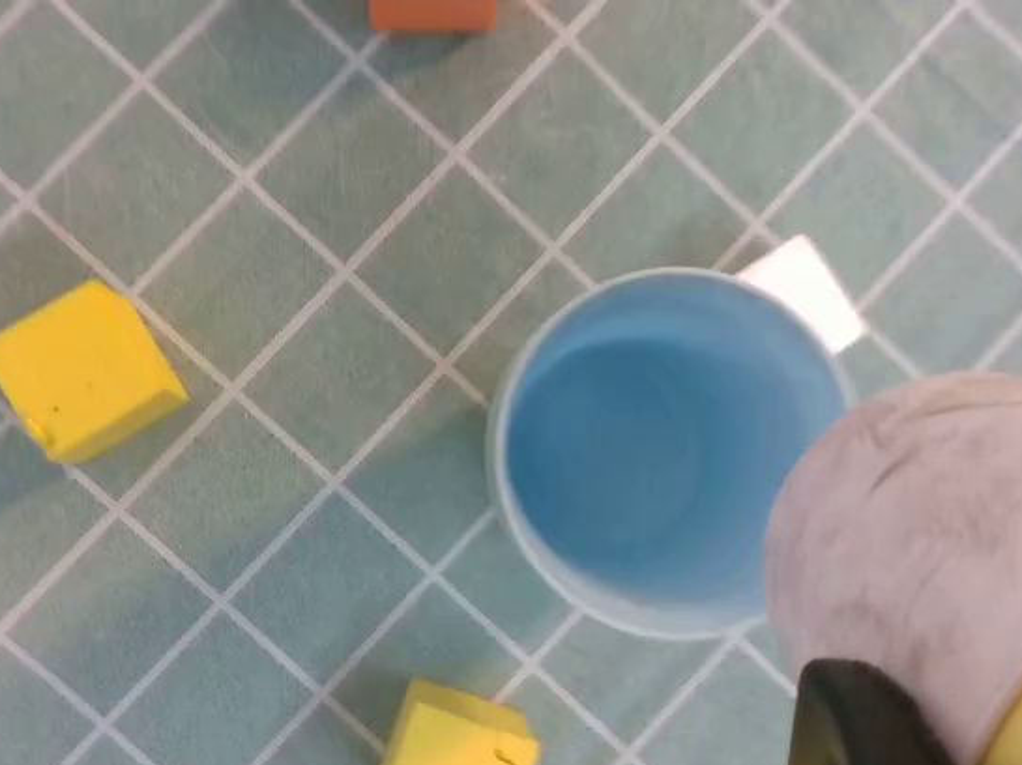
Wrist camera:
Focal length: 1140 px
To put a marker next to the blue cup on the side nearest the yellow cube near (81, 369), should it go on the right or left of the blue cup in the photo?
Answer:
Left
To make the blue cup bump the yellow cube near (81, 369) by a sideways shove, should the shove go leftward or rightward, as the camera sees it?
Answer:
Leftward
